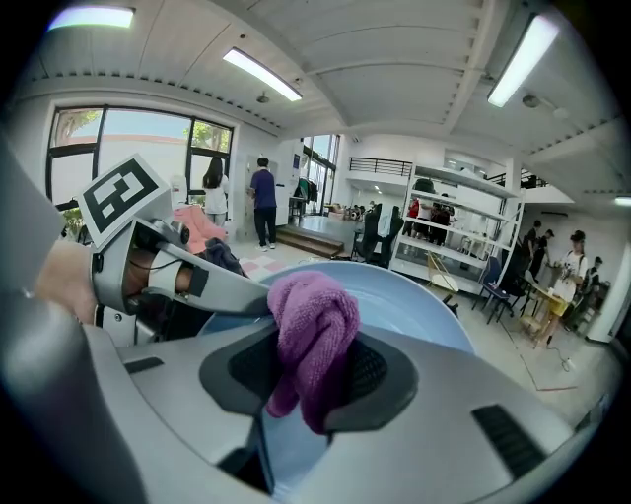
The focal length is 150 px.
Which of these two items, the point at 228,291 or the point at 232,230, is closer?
the point at 228,291

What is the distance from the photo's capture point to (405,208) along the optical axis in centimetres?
195.0

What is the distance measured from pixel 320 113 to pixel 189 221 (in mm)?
3202

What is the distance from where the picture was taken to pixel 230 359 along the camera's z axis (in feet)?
0.167

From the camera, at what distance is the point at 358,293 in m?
0.168

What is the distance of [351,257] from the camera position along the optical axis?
2.639 metres

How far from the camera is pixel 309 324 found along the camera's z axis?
0.075 m

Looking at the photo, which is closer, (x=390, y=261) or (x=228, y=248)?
(x=228, y=248)

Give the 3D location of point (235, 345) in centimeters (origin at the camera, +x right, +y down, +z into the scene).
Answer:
(-3.8, 4.8, 6.1)

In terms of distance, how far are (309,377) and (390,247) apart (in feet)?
7.075

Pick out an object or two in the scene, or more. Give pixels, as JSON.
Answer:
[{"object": "plate", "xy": [413, 310]}]

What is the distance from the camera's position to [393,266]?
239.7cm

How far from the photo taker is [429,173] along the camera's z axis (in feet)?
6.077

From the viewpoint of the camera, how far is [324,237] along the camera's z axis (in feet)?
11.262

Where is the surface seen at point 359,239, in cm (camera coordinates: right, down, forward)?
(74.1, -13.0, 230.1)

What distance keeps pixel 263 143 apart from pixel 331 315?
409.0 cm

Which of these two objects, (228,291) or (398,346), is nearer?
(398,346)

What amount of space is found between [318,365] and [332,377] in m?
0.018
